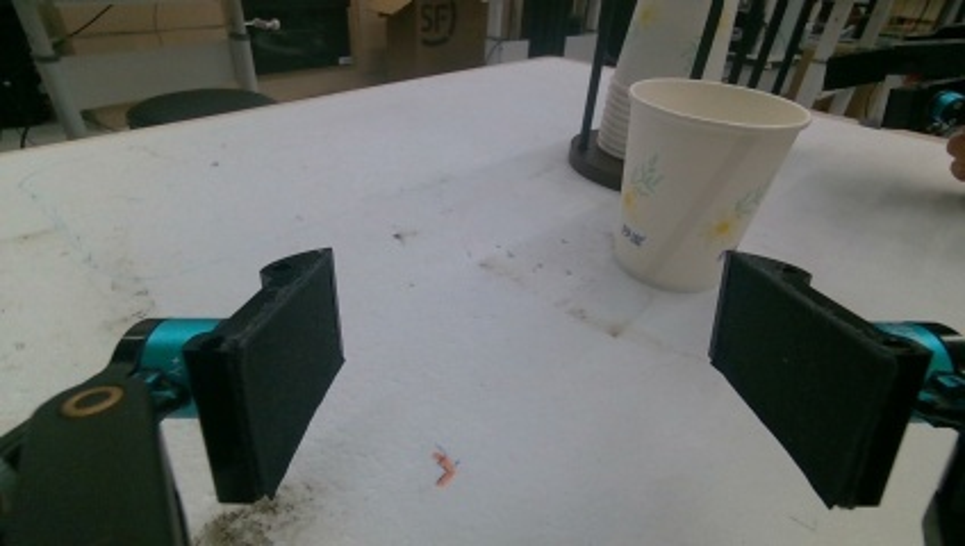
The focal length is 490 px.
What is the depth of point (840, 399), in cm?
7.0
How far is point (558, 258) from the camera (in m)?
0.246
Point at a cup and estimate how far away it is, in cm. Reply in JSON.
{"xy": [699, 183], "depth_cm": 19.2}
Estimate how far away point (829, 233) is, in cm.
28.9
